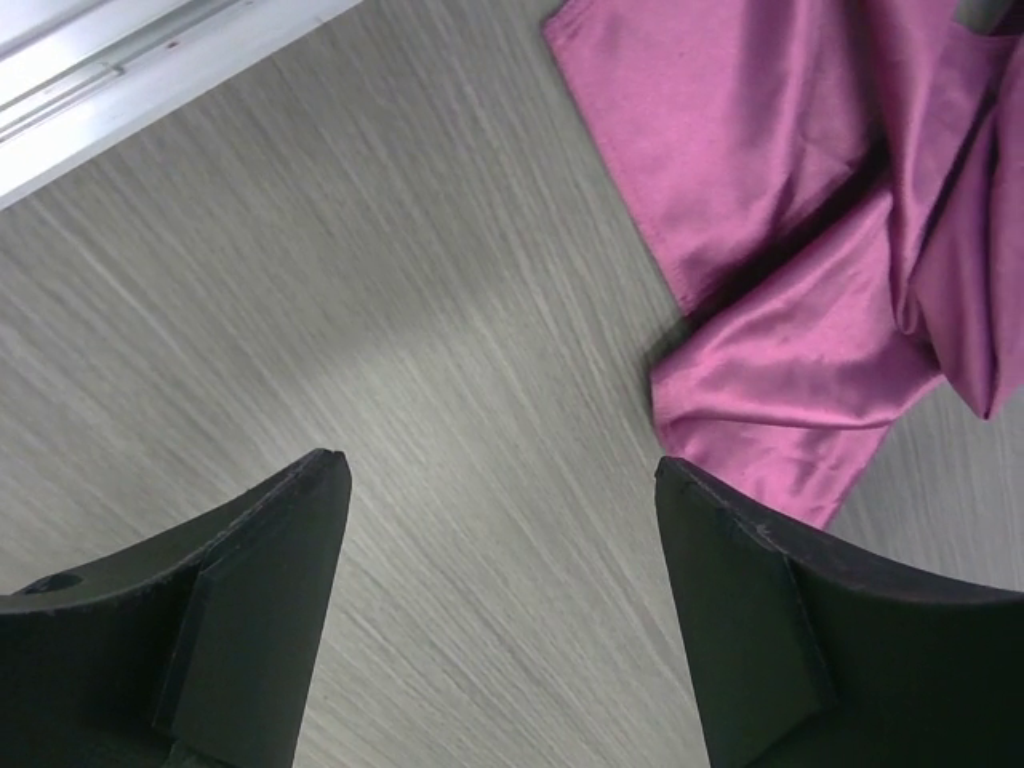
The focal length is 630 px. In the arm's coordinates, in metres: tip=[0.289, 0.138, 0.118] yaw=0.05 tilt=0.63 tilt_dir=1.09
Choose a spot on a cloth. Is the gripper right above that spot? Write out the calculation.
Cloth: pixel (812, 156)
Where the gripper would land: (405, 348)
Offset right in the image ~ 0.187 m
Offset up in the image ~ 0.072 m
Image right, in the arm's axes = (cos(yaw), sin(yaw)) = (cos(0.05), sin(0.05)) = (0.999, 0.050)
Image up, in the arm's axes = (-sin(yaw), cos(yaw)) = (-0.050, 0.999)
Move = offset right * image right + offset up * image up = 0.187 * (0.999, 0.050) + 0.072 * (-0.050, 0.999) = (0.183, 0.081) m
Goal = tip + move = (0.289, 0.138) + (0.183, 0.081) = (0.472, 0.219) m
Length of the move = sqrt(0.183**2 + 0.081**2) = 0.200 m
Lined up (within 0.02 m)? 0.200 >= 0.02, so no
